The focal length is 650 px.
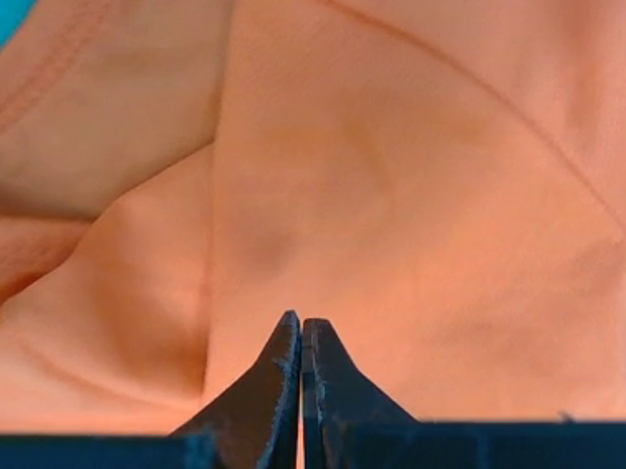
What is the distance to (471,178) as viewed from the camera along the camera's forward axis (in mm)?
168

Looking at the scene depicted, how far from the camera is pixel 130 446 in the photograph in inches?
1.32

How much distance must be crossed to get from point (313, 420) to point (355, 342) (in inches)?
4.04

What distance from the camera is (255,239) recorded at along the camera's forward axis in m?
0.167

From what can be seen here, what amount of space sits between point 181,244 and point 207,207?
0.012 metres

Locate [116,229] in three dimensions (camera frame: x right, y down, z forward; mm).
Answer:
(-48, -1, 159)

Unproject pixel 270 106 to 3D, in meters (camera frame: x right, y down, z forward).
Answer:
(-0.010, -0.030, 0.156)

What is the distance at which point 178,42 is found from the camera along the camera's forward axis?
0.148m

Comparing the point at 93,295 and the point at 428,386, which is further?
the point at 428,386

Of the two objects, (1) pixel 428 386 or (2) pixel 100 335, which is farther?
(1) pixel 428 386

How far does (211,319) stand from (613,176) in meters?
0.119

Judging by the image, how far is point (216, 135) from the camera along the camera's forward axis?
0.514ft

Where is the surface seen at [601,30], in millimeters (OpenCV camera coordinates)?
(74, -52, 165)

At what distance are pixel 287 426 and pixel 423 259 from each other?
100mm

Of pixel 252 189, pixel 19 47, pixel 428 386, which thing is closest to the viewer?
pixel 19 47

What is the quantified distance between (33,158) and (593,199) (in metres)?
0.147

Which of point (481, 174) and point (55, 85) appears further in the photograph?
point (481, 174)

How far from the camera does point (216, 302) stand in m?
0.171

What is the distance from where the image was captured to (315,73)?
0.507 ft

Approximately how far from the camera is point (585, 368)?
7.79 inches

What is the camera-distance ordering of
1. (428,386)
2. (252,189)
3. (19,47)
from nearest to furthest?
(19,47) → (252,189) → (428,386)

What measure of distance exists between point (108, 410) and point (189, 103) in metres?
0.083

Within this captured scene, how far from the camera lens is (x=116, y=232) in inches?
6.26
